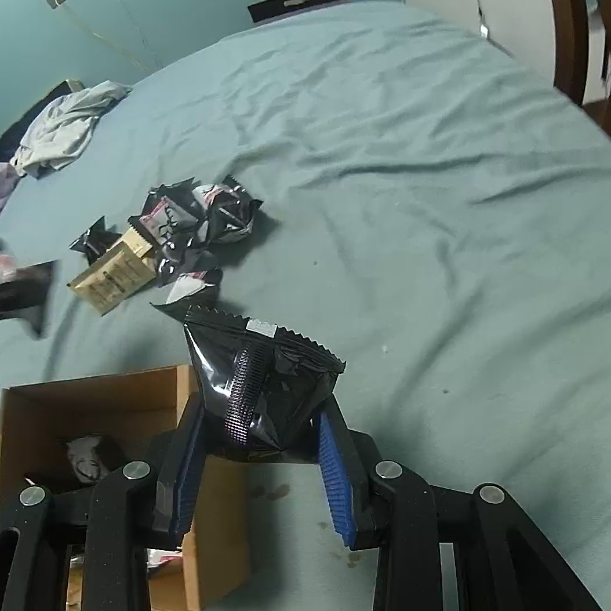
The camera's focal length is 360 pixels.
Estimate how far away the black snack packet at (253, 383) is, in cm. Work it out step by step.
Actual size ≈ 4.4 cm
Opposite edges: (232, 459), (270, 324)
Size in pixels = √((270 − 232)² + (459 − 324)²) = 140 px
Depth = focal length × actual size ÷ size in pixels = 360 × 4.4 ÷ 140 = 11.3 cm
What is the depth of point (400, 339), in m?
0.223
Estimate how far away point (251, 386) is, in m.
0.104
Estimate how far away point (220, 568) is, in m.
0.151
